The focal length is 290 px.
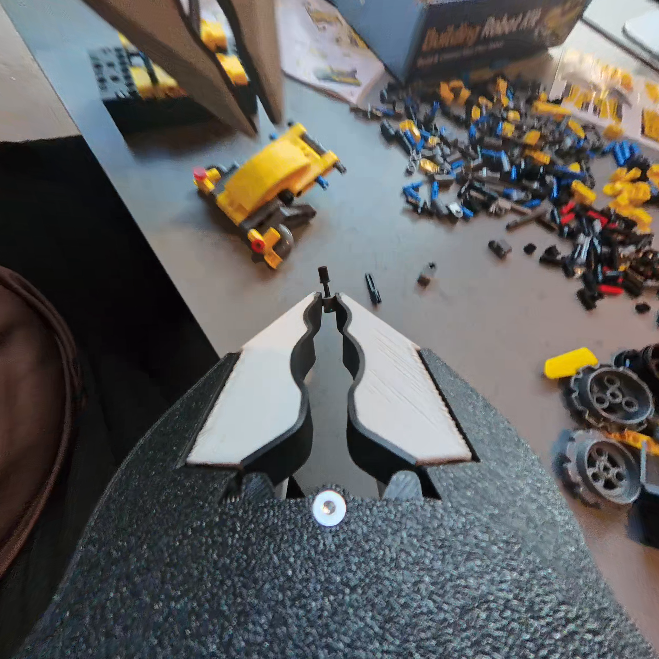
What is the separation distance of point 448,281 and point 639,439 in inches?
5.46

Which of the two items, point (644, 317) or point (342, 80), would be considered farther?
point (342, 80)

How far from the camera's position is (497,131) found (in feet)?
0.83

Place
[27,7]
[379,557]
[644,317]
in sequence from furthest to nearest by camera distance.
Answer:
1. [27,7]
2. [644,317]
3. [379,557]

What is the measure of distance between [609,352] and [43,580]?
389mm

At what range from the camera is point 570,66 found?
0.32 meters

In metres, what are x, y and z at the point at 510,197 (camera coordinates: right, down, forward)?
(0.145, -0.106, 0.226)

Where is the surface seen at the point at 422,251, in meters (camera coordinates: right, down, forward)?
(0.067, -0.056, 0.203)

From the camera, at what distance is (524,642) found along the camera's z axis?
3.8 centimetres

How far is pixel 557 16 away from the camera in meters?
0.28

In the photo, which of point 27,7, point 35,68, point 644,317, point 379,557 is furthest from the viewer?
point 35,68

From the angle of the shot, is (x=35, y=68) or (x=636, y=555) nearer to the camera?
(x=636, y=555)

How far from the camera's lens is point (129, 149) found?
20.6 centimetres

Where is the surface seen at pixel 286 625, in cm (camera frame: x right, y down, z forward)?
(-0.6, 4.0, 4.0)

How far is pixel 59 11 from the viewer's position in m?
0.25

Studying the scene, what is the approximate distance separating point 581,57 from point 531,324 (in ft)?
1.24

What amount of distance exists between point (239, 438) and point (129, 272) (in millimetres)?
309

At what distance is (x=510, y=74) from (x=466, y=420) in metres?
0.40

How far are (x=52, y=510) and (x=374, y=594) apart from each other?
0.26 meters

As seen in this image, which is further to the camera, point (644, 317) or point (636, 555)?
point (644, 317)

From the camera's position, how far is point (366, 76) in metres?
0.27

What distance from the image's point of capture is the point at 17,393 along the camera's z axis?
19.7 cm

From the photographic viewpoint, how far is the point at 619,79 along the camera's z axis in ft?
1.04
